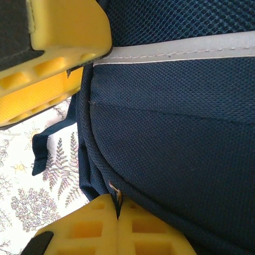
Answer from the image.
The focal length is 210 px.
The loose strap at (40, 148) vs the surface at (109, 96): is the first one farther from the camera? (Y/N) Y
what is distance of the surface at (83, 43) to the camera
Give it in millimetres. 62 millimetres
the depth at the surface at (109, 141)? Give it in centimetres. 8.7 centimetres
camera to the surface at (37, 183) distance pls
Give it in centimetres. 23.5 centimetres
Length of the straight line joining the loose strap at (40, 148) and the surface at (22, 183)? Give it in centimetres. 5.4 centimetres
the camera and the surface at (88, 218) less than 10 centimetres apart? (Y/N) Y
